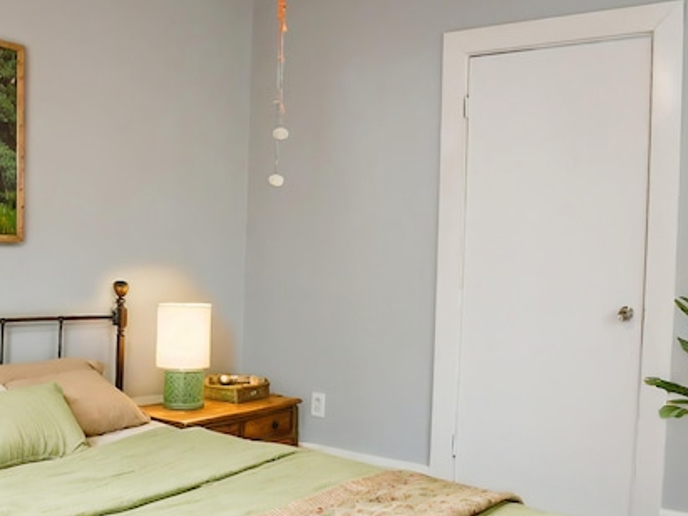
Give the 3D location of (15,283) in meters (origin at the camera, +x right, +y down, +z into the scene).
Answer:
(-1.42, 0.11, 3.42)

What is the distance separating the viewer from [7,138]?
339 centimetres

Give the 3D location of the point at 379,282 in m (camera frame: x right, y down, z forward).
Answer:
(0.18, 0.13, 4.22)

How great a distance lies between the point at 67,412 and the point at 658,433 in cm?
238

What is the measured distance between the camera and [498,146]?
153 inches

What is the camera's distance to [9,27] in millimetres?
3411

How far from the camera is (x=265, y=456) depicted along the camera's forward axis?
109 inches

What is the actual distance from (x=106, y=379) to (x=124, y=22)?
1.73 metres

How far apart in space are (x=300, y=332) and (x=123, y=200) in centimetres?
122

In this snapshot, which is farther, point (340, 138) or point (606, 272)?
point (340, 138)

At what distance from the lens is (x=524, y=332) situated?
3.81m

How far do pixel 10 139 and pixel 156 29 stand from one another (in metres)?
1.06

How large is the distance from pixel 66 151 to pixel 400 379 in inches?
77.7

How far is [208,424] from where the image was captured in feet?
11.9

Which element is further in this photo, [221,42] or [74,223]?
[221,42]

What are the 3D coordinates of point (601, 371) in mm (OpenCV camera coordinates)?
(1117, 494, 3618)

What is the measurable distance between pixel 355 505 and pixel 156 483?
0.61m

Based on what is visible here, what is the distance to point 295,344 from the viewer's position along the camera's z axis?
449 centimetres

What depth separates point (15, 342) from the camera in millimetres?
3426

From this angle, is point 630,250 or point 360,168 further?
point 360,168

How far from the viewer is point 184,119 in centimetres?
426
